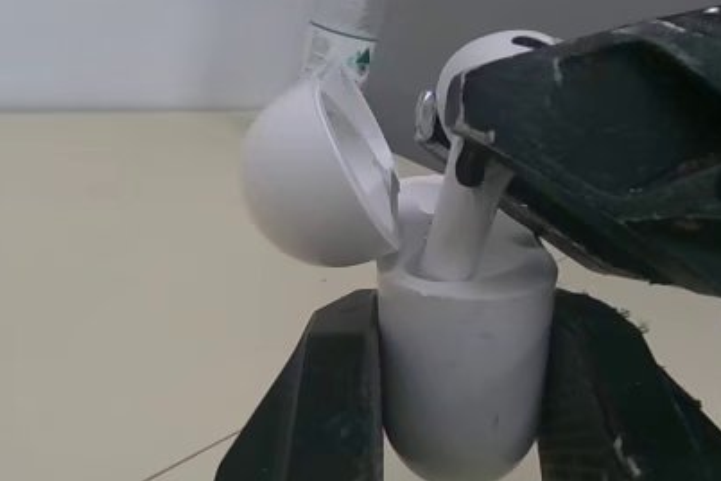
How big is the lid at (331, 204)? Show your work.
True size: about 2.0 cm
Edges: (278, 97), (360, 262)
Size in the image = sqrt((360 - 278)^2 + (262 - 97)^2) = 184 px
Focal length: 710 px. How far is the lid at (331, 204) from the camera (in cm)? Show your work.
Depth = focal length * true size / size in the image = 710 * 2.0 / 184 = 7.7 cm
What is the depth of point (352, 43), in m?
0.669
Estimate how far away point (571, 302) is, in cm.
8.5
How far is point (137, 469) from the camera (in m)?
0.250
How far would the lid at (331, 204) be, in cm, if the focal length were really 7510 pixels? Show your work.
Depth = focal length * true size / size in the image = 7510 * 2.0 / 184 = 81.6 cm
